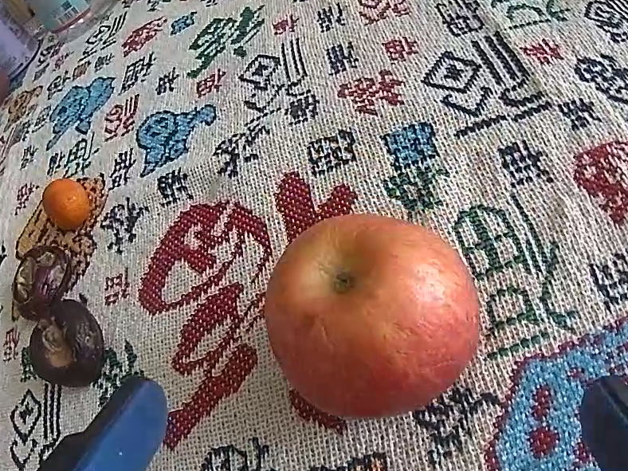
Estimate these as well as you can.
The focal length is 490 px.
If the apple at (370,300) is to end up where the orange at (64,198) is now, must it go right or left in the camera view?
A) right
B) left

B) left

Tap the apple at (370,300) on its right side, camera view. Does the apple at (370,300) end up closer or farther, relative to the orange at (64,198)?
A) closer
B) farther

A) closer

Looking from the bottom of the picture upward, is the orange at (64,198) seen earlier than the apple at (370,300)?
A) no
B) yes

A) no

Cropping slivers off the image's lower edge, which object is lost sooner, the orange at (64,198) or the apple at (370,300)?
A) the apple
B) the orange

A) the apple

